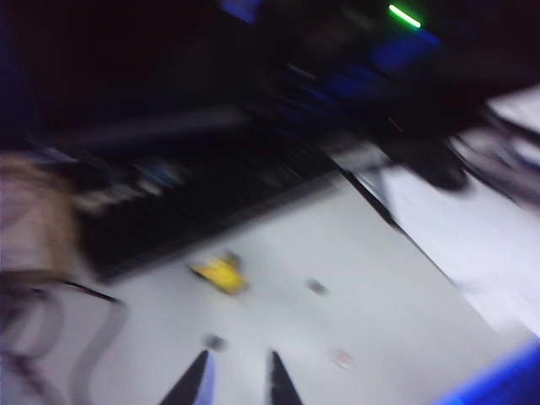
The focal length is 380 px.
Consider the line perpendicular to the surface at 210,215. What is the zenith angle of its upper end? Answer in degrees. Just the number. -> 6
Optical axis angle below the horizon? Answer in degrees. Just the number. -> 34
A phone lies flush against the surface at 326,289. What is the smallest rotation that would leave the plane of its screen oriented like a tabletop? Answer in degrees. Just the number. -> 0
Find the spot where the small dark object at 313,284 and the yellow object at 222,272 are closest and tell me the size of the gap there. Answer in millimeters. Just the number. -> 81
